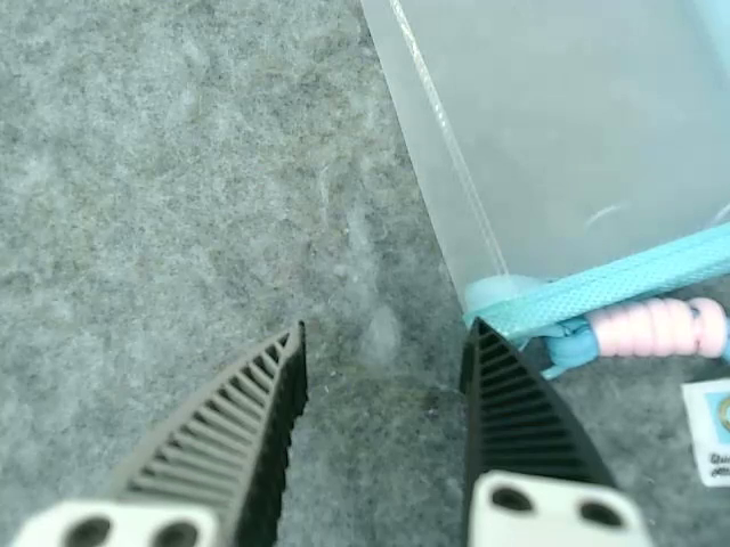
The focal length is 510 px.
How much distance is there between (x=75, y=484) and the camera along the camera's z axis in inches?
5.32

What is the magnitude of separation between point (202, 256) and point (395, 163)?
63 millimetres

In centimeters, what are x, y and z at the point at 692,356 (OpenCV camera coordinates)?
(8.9, 2.2, 14.0)

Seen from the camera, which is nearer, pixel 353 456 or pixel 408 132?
pixel 353 456

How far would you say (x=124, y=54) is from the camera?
163 millimetres

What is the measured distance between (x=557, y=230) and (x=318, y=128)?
7.7cm

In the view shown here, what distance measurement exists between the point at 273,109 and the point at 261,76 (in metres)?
0.012

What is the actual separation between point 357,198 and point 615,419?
0.093 metres

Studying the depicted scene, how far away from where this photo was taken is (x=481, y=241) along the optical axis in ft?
0.488

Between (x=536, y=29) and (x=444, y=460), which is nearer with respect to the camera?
(x=444, y=460)

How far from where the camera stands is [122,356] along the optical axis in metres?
0.142

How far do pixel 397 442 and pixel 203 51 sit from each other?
0.132m

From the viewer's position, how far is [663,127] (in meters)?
0.158

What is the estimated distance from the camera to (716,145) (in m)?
0.156

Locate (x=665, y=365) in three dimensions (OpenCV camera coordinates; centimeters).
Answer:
(8.1, 2.5, 13.9)

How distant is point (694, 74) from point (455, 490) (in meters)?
0.146

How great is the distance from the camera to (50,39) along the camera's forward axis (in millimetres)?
164

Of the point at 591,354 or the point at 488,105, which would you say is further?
the point at 488,105

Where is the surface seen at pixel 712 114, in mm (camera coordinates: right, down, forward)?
(107, -49, 159)

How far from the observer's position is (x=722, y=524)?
0.129 meters

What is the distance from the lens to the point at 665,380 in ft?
0.454
